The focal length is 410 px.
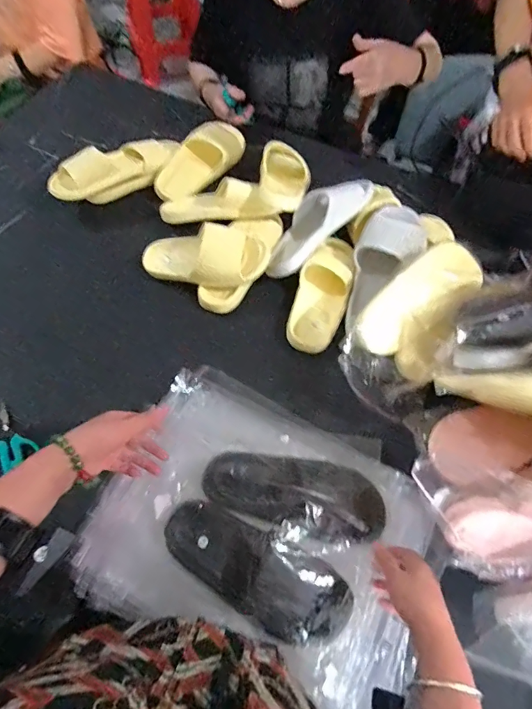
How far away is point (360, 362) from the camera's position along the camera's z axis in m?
0.618

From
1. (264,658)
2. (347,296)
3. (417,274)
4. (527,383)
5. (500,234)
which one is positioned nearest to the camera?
(264,658)

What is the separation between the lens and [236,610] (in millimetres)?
525

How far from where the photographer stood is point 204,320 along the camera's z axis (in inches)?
29.65

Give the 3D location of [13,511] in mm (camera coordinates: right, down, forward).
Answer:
(-250, 155, 407)

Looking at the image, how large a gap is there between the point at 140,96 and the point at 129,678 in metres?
1.148

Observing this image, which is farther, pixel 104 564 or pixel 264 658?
pixel 104 564

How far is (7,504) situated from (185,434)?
274 millimetres

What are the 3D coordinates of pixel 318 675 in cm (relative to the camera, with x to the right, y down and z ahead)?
(6.2, 38.5, 49.3)

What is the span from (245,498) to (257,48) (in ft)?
3.343

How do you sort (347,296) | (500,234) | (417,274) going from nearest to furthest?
(417,274) → (347,296) → (500,234)

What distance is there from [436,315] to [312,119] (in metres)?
0.734

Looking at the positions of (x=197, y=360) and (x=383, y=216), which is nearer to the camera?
(x=197, y=360)

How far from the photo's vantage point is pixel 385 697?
1.329ft

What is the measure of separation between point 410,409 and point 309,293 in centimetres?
27.2

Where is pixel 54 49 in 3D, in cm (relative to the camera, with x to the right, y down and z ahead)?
(-59.5, -85.7, 115.6)

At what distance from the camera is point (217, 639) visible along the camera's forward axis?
1.180 feet

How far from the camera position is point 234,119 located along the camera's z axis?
3.027 feet

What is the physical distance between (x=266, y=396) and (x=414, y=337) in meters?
0.255

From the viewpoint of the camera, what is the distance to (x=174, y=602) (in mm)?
548

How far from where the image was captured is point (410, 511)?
1.948 ft

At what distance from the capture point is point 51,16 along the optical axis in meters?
1.100

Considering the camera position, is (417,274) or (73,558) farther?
(417,274)
